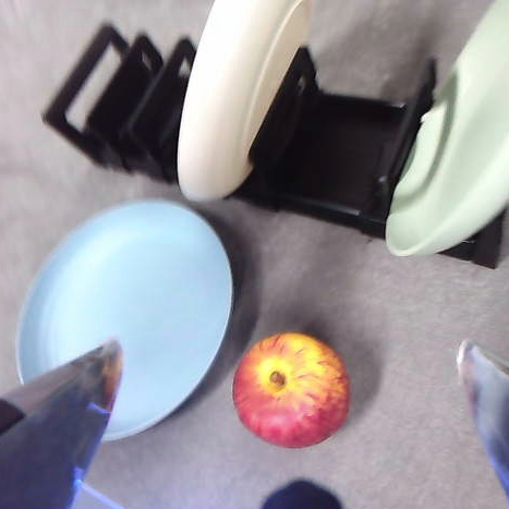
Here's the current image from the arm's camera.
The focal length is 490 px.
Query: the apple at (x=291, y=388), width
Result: 7 cm
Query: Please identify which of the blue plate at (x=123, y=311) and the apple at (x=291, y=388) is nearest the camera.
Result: the apple
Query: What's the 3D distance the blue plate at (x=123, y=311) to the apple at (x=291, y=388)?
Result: 20 cm
